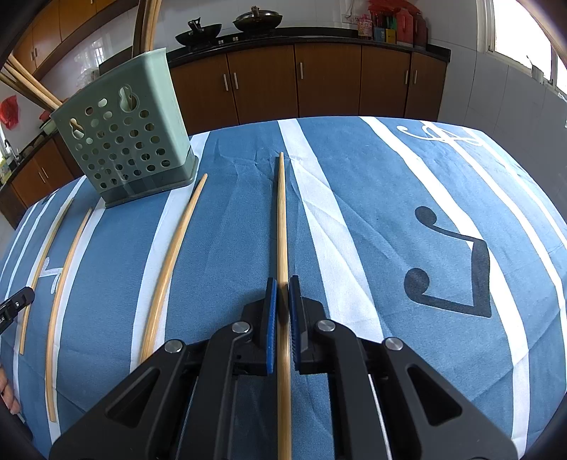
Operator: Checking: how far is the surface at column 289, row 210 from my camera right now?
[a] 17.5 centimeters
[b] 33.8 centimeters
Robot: a
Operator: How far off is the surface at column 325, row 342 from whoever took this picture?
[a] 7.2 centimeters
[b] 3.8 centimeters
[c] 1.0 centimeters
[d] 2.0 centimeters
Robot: a
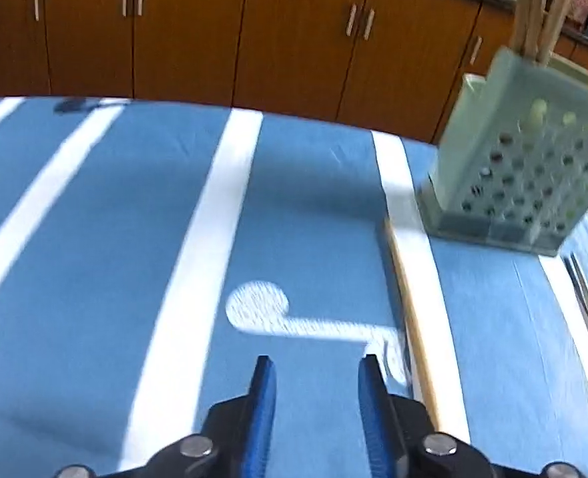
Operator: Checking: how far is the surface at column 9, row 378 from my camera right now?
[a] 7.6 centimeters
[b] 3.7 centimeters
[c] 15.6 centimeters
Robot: c
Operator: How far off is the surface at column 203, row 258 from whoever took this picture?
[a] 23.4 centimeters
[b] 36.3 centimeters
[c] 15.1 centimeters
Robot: a
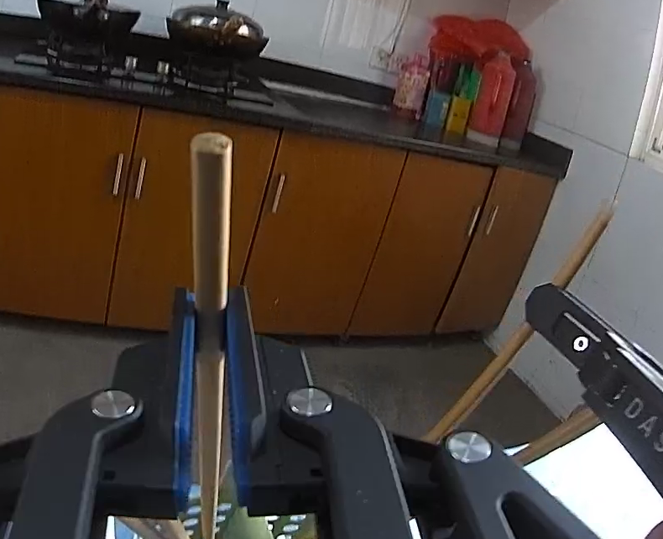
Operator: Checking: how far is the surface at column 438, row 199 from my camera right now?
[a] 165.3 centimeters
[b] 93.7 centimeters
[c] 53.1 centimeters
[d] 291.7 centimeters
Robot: a
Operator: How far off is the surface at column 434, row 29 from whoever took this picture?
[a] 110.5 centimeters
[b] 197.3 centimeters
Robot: b
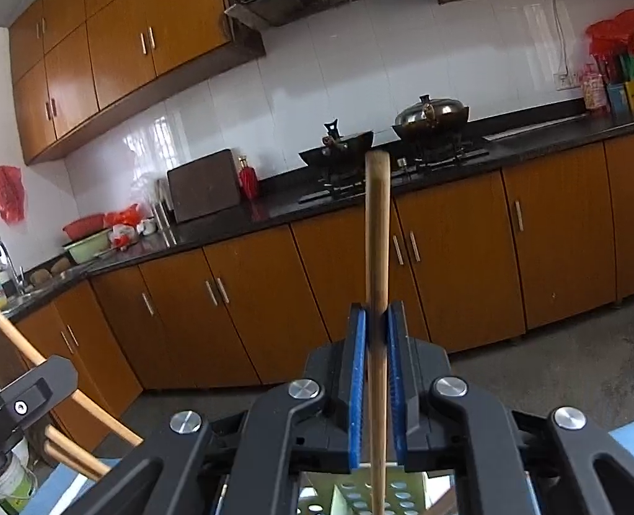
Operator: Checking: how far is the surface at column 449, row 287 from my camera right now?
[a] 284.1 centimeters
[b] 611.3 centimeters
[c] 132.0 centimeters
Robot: c
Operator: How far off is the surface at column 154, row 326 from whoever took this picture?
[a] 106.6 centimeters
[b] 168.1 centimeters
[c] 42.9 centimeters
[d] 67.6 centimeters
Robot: b
